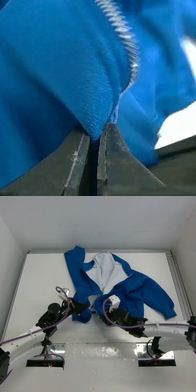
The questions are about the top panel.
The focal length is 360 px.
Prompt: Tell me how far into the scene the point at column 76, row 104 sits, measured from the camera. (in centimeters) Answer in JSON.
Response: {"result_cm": 13.3}

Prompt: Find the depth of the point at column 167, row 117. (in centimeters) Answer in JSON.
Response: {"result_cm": 40.7}

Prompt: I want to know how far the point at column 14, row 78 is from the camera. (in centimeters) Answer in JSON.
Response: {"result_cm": 14.8}

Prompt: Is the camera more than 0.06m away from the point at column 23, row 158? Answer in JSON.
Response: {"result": true}

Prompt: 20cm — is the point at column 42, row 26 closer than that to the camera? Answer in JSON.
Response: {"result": true}

